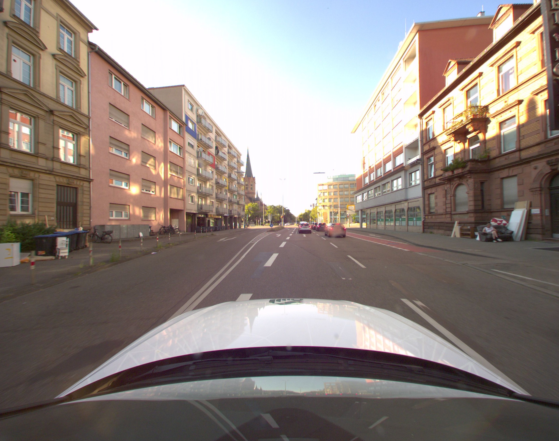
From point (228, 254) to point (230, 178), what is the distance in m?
41.1

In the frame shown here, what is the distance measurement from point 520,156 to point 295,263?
637 inches

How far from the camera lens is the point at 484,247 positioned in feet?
34.4

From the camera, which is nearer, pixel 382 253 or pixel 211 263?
pixel 211 263

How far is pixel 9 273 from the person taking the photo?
7.01 m

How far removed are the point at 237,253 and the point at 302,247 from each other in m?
3.92

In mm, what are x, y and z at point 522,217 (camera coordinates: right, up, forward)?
(14353, 126, 12535)

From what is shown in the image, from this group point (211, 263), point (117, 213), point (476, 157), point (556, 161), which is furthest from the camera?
point (117, 213)

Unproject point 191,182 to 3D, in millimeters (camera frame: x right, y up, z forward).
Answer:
(-14196, 5562, 32440)

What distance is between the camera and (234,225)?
6320cm

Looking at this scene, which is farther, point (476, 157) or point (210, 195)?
point (210, 195)

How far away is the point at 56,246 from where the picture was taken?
400 inches

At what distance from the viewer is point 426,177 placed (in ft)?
74.0

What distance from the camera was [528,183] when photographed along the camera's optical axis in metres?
12.6

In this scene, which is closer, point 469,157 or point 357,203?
point 469,157

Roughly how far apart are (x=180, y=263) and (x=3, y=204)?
11475mm

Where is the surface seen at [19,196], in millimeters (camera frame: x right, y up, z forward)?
(-15394, 1282, 12194)

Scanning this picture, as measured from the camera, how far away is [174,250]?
41.6 ft

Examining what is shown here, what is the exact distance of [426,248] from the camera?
11.8 meters

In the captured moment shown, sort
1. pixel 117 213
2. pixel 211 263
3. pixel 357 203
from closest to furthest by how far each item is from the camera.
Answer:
pixel 211 263 < pixel 117 213 < pixel 357 203

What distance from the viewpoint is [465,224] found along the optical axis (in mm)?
15805

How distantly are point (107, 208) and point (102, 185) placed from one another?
1918mm

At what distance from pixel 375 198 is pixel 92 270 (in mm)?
36943
